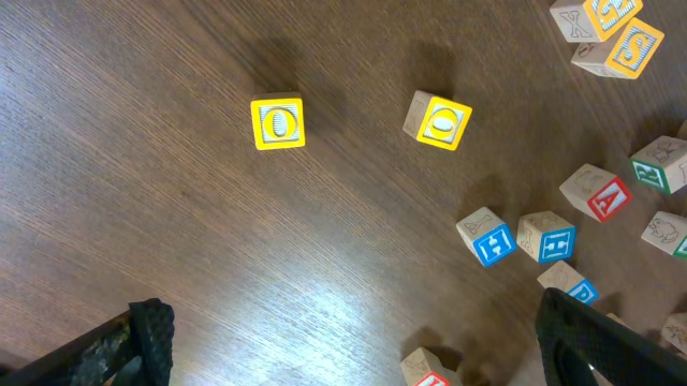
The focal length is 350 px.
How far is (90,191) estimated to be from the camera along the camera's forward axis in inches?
9.44

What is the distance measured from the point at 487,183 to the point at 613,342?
0.764 feet

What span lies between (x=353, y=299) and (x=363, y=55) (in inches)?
8.04

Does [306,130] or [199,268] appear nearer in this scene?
[306,130]

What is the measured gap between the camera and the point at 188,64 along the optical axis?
217 mm

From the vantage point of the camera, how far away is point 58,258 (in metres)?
0.26

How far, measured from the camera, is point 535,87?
25.8cm

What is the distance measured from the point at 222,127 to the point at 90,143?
0.09m

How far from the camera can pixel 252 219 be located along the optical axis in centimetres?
26.6

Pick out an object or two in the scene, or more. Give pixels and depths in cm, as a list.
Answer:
- whitish sheen (268, 306): 30.1 cm

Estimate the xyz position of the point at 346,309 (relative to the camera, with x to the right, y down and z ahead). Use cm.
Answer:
(0.2, 10.5, 31.6)

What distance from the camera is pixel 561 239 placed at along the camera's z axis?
0.28 m

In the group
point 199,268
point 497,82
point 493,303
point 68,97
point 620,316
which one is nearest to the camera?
point 68,97

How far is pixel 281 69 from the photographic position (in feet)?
0.74

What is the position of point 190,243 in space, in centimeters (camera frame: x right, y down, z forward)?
(-11.8, 3.9, 26.7)

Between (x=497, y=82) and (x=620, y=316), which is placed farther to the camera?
(x=620, y=316)

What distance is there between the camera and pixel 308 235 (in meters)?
0.28

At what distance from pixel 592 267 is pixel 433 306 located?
165mm
